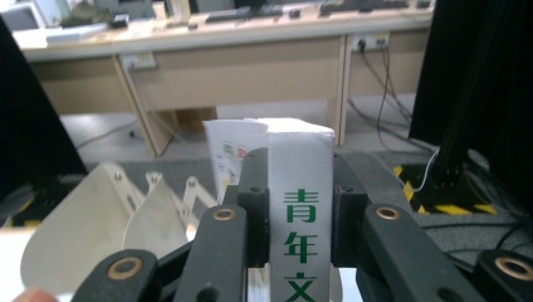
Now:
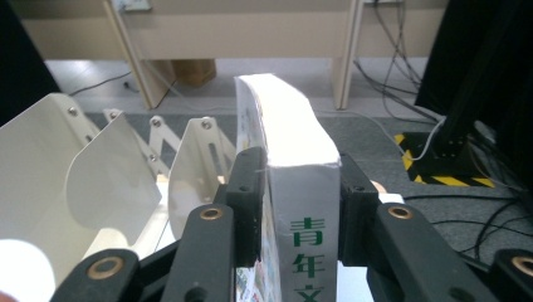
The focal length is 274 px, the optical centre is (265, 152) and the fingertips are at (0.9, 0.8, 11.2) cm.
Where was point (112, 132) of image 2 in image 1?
[153, 194]
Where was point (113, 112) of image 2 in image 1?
[154, 177]
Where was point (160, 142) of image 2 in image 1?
[193, 199]
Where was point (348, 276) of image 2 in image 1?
out of view
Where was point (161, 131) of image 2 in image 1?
[195, 190]
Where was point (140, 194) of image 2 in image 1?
[171, 245]
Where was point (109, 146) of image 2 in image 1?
[154, 206]
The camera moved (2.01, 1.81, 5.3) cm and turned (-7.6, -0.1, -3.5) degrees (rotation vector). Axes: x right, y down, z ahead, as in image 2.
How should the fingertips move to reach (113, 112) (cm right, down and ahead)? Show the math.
In image 1: (154, 177)
Lens distortion: small
With the camera's turn undone = (154, 177) rotated by (7.6, 0.1, 3.5) degrees = (155, 134)
Shift in x = 155 - 113 = 42 px
Pixels from centre = 155 - 265 = -110 px
Depth = (focal length × move right - pixels from centre × move ahead) / shift = (274 × 2.01 - (-110) × 5.3) / 42 = (550.74 - (-583)) / 42 = 1133.74 / 42 = 27.0 cm
Right of the camera ≈ -15.2 cm
Down from the camera ≈ -3.9 cm
Offset = (right, down, depth) - fingertips = (-15.2, -3.9, 27.0) - (0.9, 0.8, 11.2) = (-16.1, -4.7, 15.8) cm
Is that point where the fingertips would close? no
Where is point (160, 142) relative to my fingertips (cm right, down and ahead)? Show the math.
In image 1: (193, 199)
Lens distortion: small
With the camera's turn undone = (193, 199) rotated by (7.6, 0.1, 3.5) degrees = (193, 158)
Shift in x = 193 - 160 = 33 px
Pixels from centre = 193 - 265 = -72 px
Depth = (focal length × move right - pixels from centre × move ahead) / shift = (274 × 2.01 - (-72) × 5.3) / 33 = (550.74 - (-381.6)) / 33 = 932.34 / 33 = 28.3 cm
Right of the camera ≈ -11.0 cm
Down from the camera ≈ -1.0 cm
Offset = (right, down, depth) - fingertips = (-11.0, -1.0, 28.3) - (0.9, 0.8, 11.2) = (-11.9, -1.8, 17.1) cm
Is that point where the fingertips would close? no
